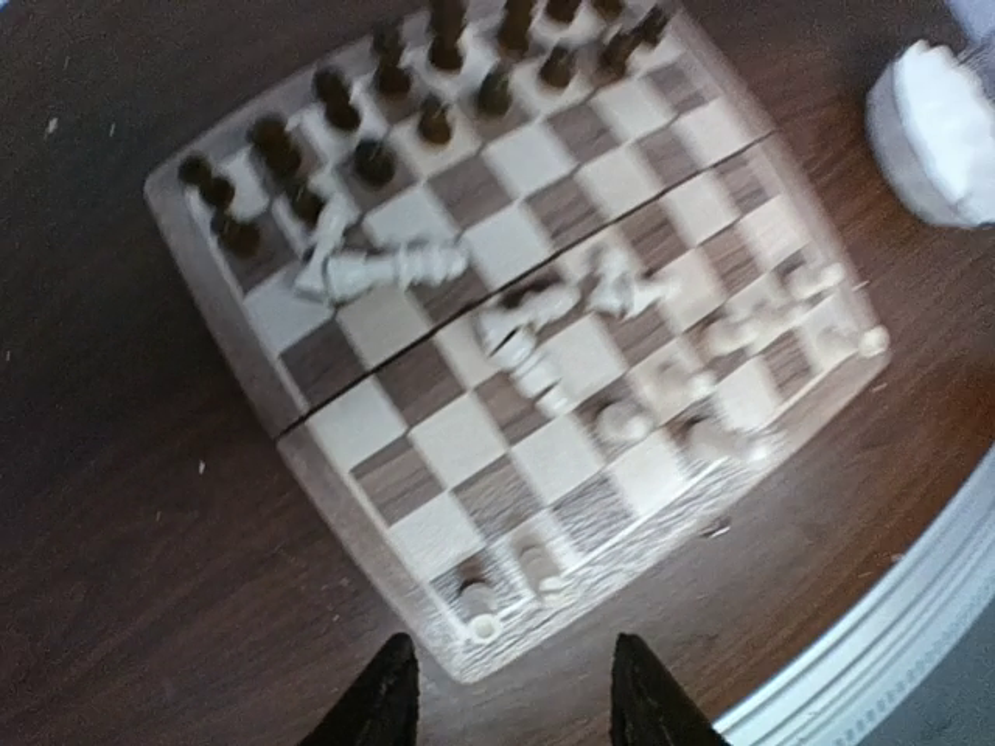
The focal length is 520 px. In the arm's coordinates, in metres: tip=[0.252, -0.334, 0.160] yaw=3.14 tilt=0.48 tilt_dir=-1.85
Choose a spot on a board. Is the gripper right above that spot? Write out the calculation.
Board: at (437, 473)
Spot straight below the gripper: (476, 522)
Gap right in the picture ~ -0.017 m
Gap up in the picture ~ 0.022 m
Picture right, in the arm's axes = (cos(yaw), sin(yaw)) = (cos(3.14), sin(3.14)) = (-1.000, 0.002)
Picture up, in the arm's axes = (-sin(yaw), cos(yaw)) = (-0.002, -1.000)
Move = gap right * picture right + gap up * picture up = -0.017 * (-1.000, 0.002) + 0.022 * (-0.002, -1.000) = (0.017, -0.022) m
New position = tip + move = (0.252, -0.334) + (0.017, -0.022) = (0.269, -0.356) m
Length of the move = sqrt(0.017**2 + (-0.022)**2) = 0.028 m
Lined up (within 0.02 m)? 0.028 >= 0.02, so no
